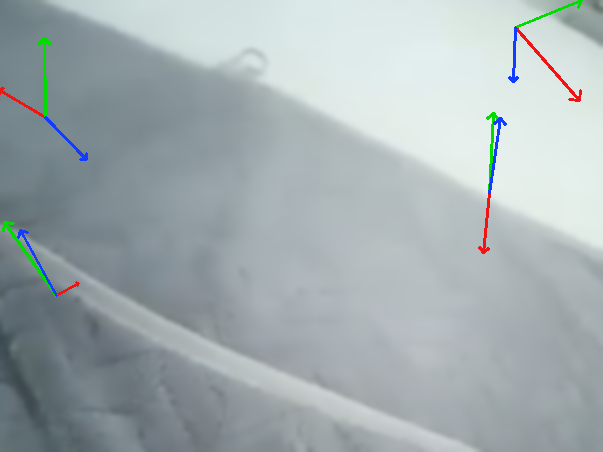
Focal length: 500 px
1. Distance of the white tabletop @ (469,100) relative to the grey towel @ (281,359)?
12.2 in
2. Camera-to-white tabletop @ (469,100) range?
15.7 in
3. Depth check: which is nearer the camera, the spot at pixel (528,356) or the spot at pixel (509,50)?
the spot at pixel (528,356)
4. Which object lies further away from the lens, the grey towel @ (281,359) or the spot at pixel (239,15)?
the spot at pixel (239,15)
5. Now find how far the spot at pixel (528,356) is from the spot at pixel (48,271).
8.1 in
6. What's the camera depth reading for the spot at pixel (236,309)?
7.3 in
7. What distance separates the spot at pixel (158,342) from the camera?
6.7 in
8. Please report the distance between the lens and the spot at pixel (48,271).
7.3 in
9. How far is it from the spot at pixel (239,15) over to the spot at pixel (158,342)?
14.0 in
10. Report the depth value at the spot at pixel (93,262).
7.6 in
